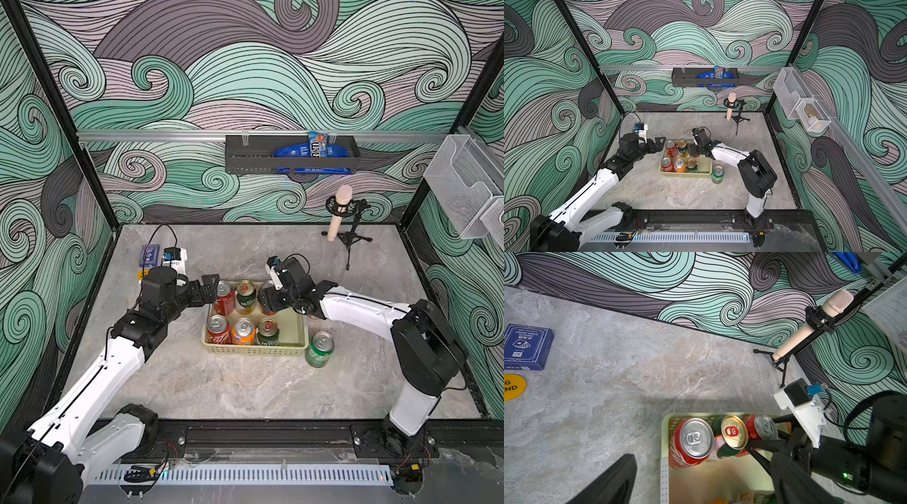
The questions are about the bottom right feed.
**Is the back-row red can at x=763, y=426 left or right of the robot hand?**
Right.

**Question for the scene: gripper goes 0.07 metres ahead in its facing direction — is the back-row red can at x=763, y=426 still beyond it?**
Yes.

